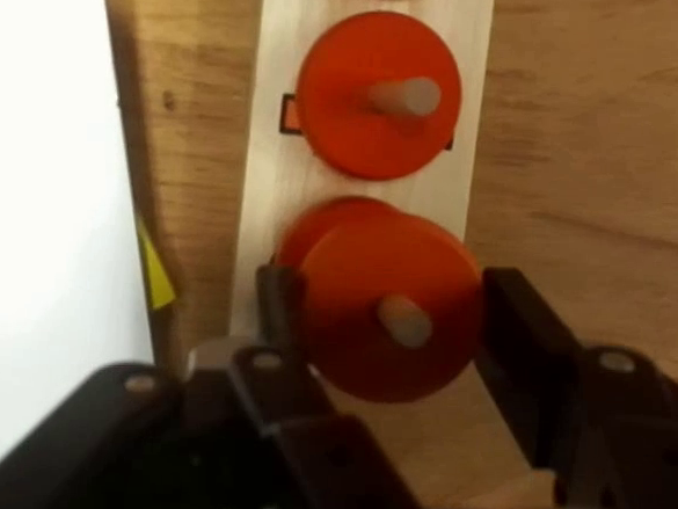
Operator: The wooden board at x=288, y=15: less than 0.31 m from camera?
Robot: Yes.
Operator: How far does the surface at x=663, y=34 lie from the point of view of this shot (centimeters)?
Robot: 22.0
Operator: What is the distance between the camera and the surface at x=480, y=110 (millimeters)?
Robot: 213
